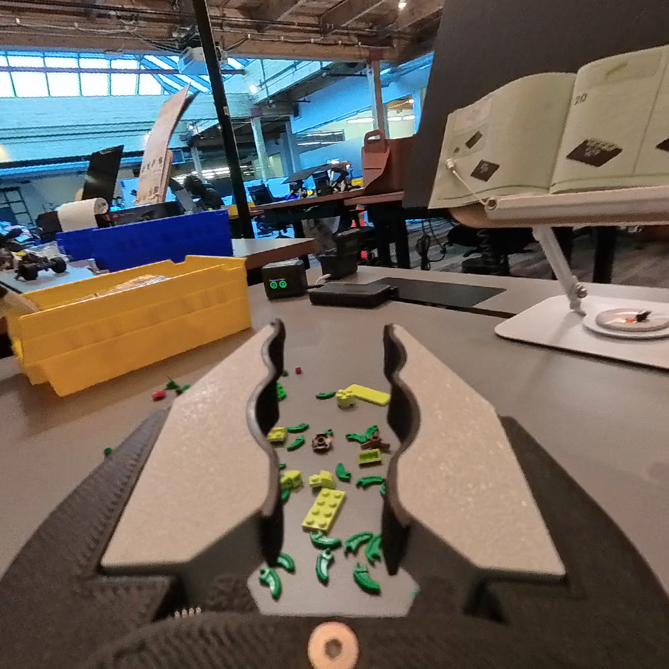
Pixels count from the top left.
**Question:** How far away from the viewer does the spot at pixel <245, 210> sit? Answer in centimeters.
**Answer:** 182.7 centimeters.

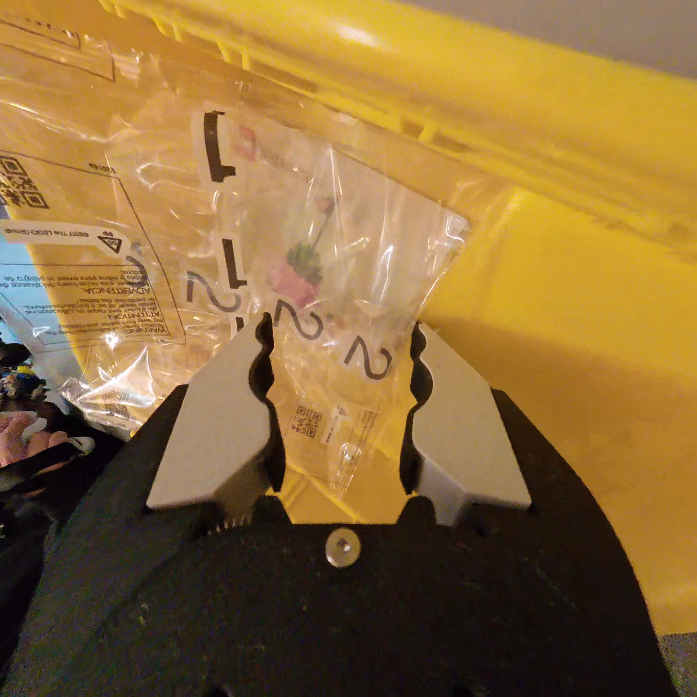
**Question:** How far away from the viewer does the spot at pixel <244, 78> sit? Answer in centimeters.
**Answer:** 12.7 centimeters.

